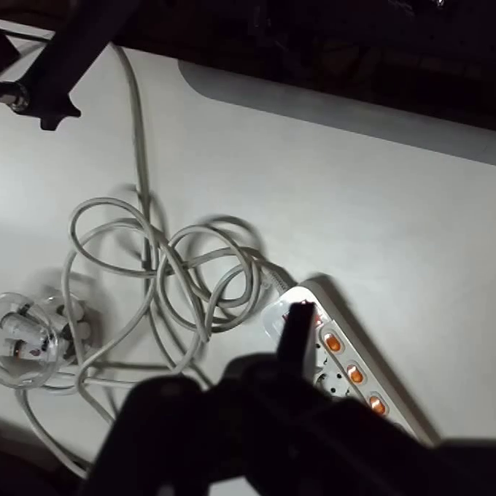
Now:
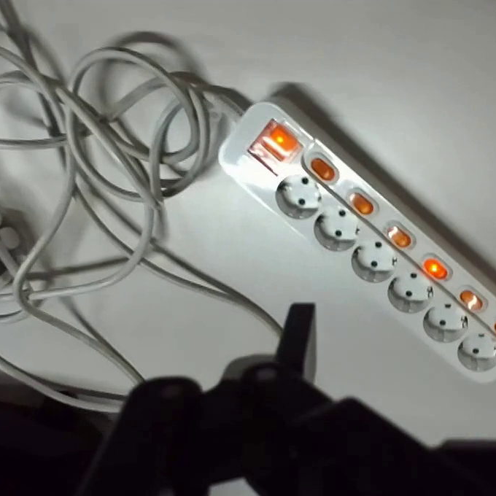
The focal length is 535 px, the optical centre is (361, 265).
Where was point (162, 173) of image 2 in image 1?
[215, 313]
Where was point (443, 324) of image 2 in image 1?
hidden
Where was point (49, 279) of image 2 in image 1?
[101, 368]
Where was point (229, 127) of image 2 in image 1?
[273, 294]
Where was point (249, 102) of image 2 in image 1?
[292, 281]
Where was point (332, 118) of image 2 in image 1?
[348, 305]
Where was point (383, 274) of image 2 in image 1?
hidden
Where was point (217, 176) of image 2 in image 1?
[254, 326]
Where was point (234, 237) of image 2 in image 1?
hidden
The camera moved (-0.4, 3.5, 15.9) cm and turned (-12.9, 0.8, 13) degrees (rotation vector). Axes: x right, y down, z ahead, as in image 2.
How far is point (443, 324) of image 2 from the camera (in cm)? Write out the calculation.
Match in image 1: hidden, so can't triangulate
Depth by eye ~ 48.7 cm
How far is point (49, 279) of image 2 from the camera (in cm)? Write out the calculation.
Match in image 1: (101, 368)
Lens distortion: small
Corrected for the turn = (101, 368) rotated by (12.9, -0.8, -13) degrees = (115, 303)
Parallax in x = 115 - 49 = 66 px
Pixels from centre = 115 - 361 = -246 px
Depth = (focal length * move right - pixels from centre * move ahead) / parallax = (535 * (-0.4) - (-246) * 15.9) / 66 = (-214 - (-3911.4)) / 66 = 3697.4 / 66 = 56.0 cm
